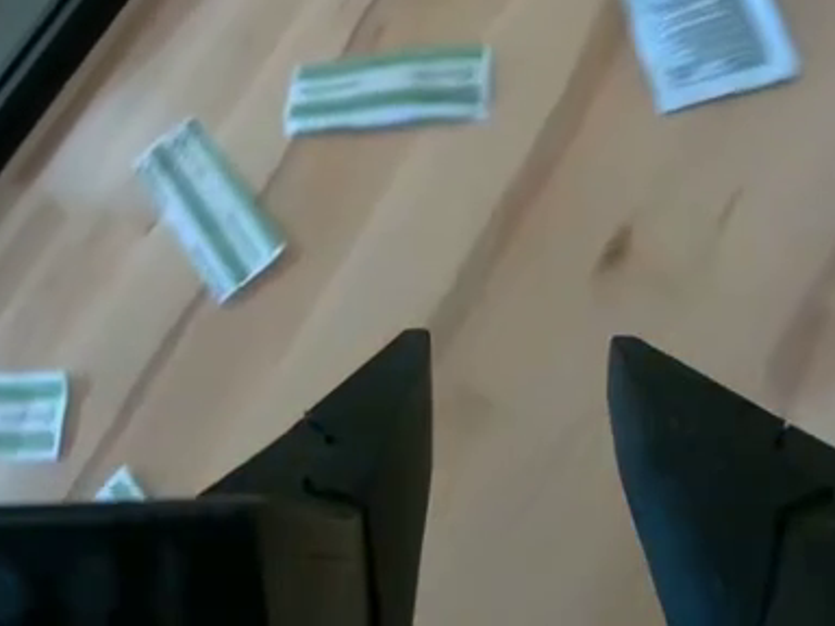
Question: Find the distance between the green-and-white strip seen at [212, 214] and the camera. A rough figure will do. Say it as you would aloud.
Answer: thirty centimetres

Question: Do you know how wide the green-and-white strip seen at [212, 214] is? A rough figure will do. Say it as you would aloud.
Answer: four centimetres

